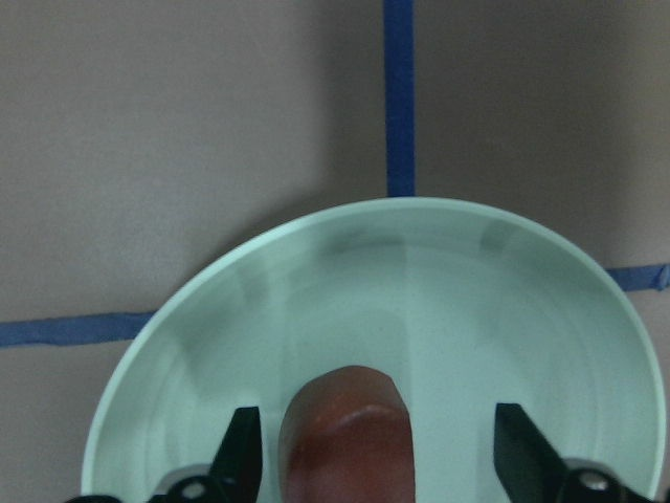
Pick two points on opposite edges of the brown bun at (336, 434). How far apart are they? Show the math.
Actual size ≈ 4.2 cm
Endpoints: (281, 434), (411, 434)
Apparent size = 411 - 281 = 130 px
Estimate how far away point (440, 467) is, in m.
0.19
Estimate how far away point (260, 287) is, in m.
0.16
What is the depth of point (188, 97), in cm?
15.1
